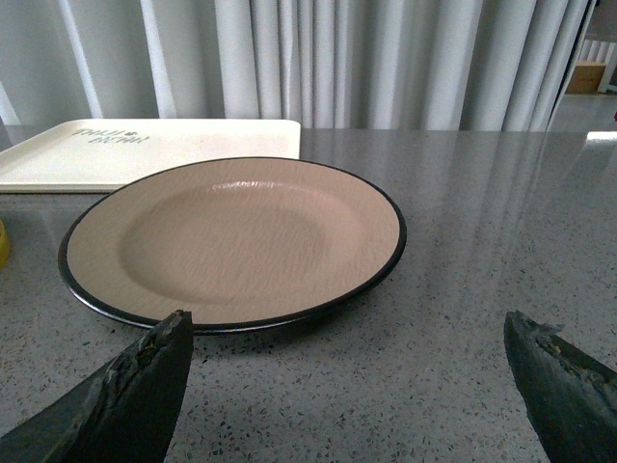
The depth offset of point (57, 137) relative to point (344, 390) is 37.9cm.
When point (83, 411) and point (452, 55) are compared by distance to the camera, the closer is point (83, 411).
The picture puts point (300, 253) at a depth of 28.2cm.
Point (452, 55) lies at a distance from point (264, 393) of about 59.8cm.
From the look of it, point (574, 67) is 59.1cm from the camera.
